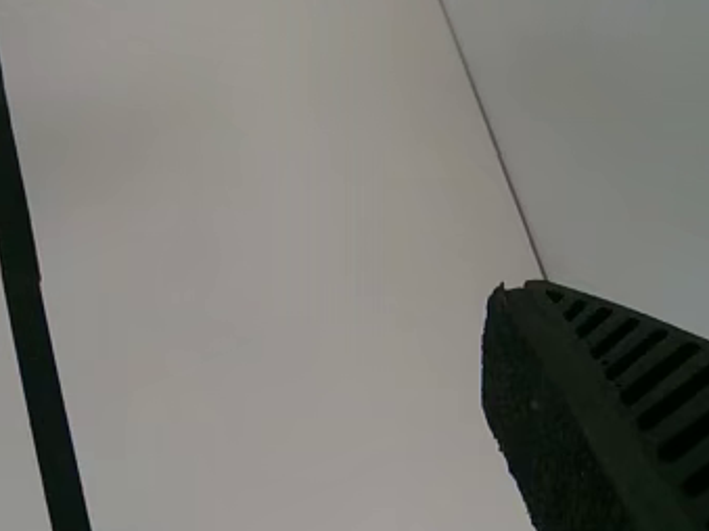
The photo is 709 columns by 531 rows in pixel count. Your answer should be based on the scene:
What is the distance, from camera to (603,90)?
0.468 metres

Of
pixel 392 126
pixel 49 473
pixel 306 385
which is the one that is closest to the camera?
pixel 49 473

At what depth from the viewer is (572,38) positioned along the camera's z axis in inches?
18.98

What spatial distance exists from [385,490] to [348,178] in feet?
0.612

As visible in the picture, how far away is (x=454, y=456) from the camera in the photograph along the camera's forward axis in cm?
47.3

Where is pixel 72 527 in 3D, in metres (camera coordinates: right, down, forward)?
(-0.138, 0.128, 0.389)

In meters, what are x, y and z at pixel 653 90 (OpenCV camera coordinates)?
(0.152, -0.090, 0.438)

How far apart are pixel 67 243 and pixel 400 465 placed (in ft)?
0.720

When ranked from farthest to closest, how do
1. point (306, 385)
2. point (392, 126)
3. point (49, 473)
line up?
point (392, 126), point (306, 385), point (49, 473)

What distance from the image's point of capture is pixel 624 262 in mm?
479

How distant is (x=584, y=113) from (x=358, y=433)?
222 millimetres

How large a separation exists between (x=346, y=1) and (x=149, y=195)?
0.666 ft

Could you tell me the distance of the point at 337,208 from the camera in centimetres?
50.1

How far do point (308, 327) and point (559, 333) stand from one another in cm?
37.1

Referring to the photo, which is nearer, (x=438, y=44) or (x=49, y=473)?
(x=49, y=473)

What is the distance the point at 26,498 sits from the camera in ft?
1.266

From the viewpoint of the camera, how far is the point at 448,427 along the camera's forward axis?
477 millimetres

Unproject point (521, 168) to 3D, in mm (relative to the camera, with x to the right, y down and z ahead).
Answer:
(106, -63, 544)

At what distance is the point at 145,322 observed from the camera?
43.6 centimetres

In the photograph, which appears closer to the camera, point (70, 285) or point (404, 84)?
point (70, 285)

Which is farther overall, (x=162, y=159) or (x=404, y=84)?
(x=404, y=84)

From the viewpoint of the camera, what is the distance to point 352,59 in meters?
0.544

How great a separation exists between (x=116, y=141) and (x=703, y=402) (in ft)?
1.398
